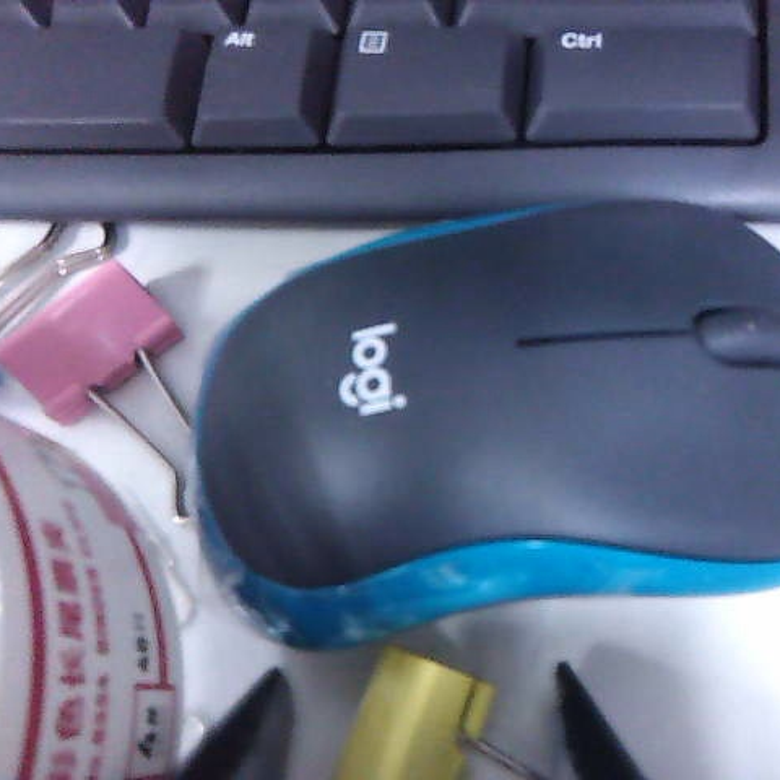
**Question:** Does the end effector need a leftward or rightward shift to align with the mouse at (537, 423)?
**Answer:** right

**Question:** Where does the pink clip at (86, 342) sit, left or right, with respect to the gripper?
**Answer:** left

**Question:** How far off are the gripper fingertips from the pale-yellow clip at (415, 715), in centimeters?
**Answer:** 0.5

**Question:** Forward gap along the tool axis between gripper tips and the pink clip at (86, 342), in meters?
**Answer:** 0.049

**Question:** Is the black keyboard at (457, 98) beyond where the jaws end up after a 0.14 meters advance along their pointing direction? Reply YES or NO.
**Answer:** NO.

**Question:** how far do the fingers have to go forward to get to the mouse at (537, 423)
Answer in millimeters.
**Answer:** 8

